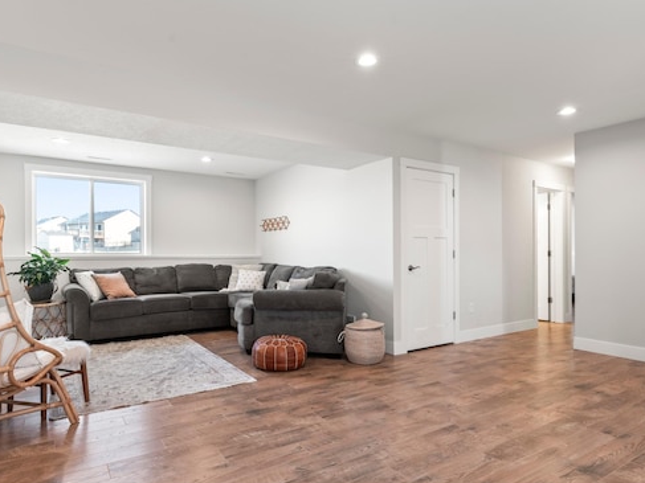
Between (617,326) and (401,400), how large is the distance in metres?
2.88

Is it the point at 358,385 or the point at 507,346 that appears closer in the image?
the point at 358,385

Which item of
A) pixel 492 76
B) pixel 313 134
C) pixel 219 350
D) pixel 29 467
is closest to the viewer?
pixel 29 467

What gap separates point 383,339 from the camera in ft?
13.2

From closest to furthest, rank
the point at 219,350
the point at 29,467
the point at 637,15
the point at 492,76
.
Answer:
the point at 29,467
the point at 637,15
the point at 492,76
the point at 219,350

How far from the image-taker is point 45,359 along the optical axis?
221cm

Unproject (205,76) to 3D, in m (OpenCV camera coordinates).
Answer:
(-0.87, -1.23, 2.93)

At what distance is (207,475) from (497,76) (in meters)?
3.24

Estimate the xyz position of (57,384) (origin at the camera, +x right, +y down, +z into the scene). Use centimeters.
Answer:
(-162, 87, 230)

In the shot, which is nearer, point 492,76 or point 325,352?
point 492,76

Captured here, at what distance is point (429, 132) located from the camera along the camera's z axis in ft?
14.8

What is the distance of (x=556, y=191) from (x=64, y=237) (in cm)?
749

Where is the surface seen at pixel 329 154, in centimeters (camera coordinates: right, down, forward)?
(6, -89, 408)

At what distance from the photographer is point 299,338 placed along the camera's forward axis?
414 centimetres

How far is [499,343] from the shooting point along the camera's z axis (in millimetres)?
4839

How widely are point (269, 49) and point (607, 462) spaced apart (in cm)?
302

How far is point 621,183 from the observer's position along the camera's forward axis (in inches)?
170

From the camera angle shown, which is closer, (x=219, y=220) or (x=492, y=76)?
(x=492, y=76)

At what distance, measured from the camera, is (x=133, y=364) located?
3704mm

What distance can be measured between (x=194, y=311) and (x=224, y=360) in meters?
1.65

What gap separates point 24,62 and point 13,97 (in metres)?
0.23

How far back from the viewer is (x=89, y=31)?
2293 mm

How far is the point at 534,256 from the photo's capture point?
5864 mm
